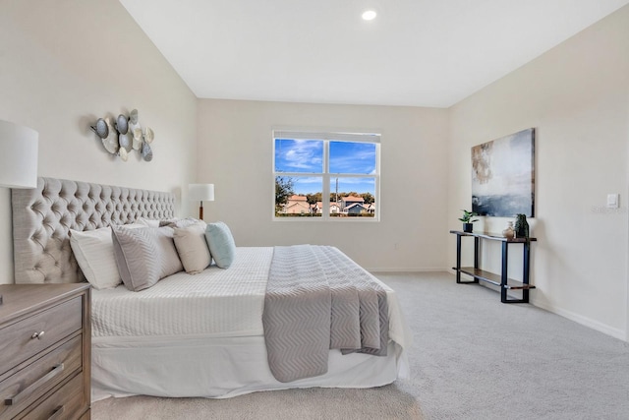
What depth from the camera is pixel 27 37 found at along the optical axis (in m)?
1.59

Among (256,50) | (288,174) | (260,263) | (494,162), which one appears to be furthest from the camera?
(288,174)

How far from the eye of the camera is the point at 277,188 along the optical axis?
194 inches

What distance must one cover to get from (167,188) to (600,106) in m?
4.41

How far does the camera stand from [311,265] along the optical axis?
7.89 feet

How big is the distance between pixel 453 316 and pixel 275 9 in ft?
10.8

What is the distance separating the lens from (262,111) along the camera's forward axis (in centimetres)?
473

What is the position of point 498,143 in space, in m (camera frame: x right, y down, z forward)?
(2.38, -0.86, 3.90)

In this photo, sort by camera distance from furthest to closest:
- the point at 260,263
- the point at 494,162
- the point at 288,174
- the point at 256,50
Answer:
the point at 288,174, the point at 494,162, the point at 256,50, the point at 260,263

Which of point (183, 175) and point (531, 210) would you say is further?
point (183, 175)

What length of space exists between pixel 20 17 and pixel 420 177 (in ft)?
15.8

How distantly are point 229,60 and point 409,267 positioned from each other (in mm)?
4024

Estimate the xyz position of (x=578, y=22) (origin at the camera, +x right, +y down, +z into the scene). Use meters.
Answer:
(2.37, -1.69, 2.72)

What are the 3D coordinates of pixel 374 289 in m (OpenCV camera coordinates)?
(0.36, 0.48, 1.81)

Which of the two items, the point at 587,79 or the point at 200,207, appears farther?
the point at 200,207

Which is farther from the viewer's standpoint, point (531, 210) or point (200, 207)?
point (200, 207)

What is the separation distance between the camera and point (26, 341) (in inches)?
39.7

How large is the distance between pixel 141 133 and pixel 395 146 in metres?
3.70

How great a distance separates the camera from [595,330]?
2.71 meters

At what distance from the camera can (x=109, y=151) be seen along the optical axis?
233 cm

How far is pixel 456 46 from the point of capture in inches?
122

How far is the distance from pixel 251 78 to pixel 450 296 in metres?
3.71

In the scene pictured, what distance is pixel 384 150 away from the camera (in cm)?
499
